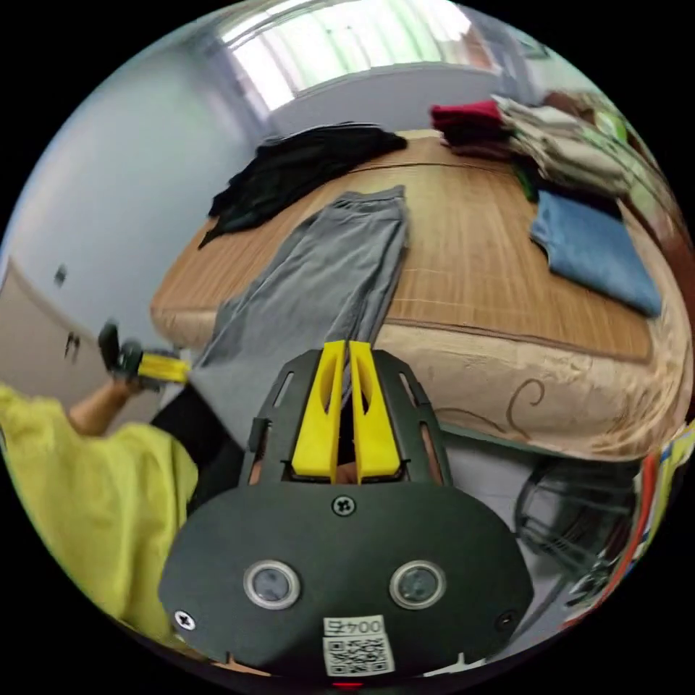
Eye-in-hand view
Estimate depth: the point at (503, 366). I need it in meters. Tell me briefly.
Answer:
Relative to the camera, the point at (503, 366) sits at a depth of 0.215 meters.
Depth reading at the point at (523, 363) in meters? Tell me briefly.
Answer:
The camera is separated from the point at (523, 363) by 0.203 meters.
does the camera sit more than 0.1 meters from the point at (504, 316)
Answer yes or no.
Answer:
Yes
